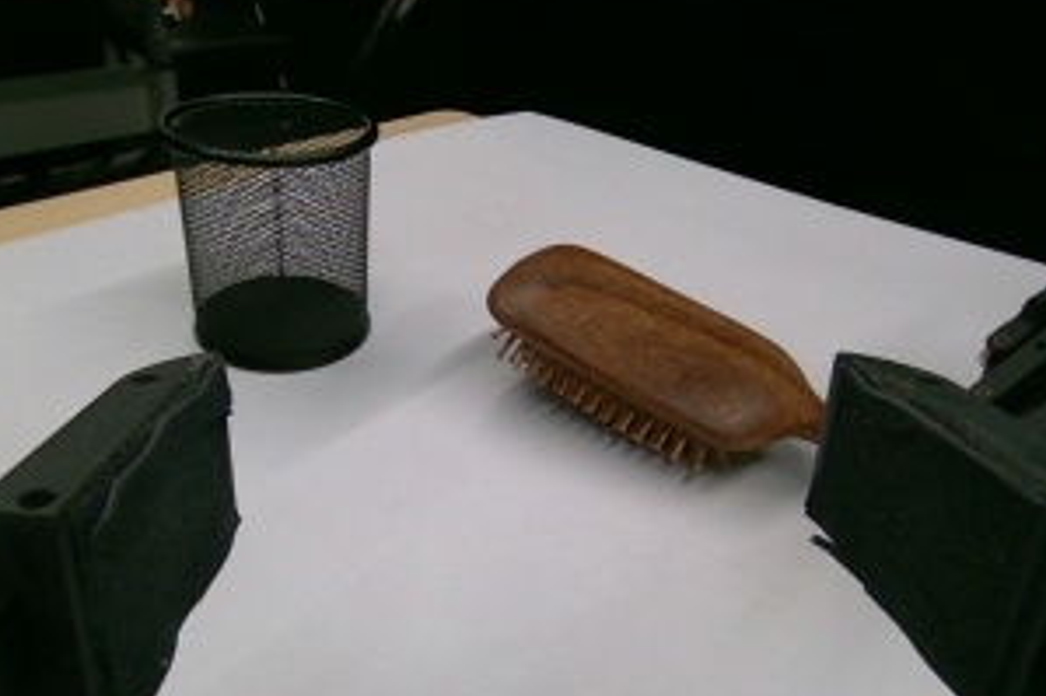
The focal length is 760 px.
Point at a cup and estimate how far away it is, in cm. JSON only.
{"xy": [281, 176], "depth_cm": 28.7}
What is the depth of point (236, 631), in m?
0.23
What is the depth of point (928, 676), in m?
0.24
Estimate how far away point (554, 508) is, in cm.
28.5
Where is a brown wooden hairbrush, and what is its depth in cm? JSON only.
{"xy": [662, 368], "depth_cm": 29.2}
